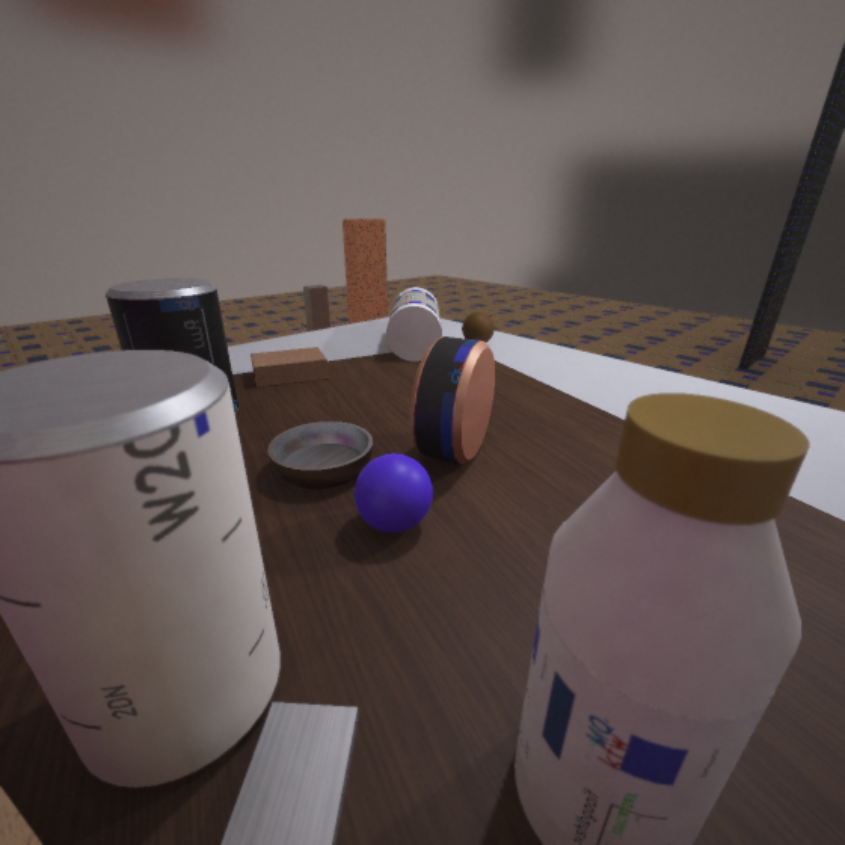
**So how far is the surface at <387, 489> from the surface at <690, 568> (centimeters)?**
16

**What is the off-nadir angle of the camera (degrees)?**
65

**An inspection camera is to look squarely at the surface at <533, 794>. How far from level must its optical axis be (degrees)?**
0

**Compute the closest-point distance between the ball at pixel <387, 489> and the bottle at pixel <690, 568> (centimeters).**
10

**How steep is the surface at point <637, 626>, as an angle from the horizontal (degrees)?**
64

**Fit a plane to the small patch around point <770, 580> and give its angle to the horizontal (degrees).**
64

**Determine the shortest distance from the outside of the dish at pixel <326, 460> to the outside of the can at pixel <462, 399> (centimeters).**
3

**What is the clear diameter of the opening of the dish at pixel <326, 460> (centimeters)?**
6

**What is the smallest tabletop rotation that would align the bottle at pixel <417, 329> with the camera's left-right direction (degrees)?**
90

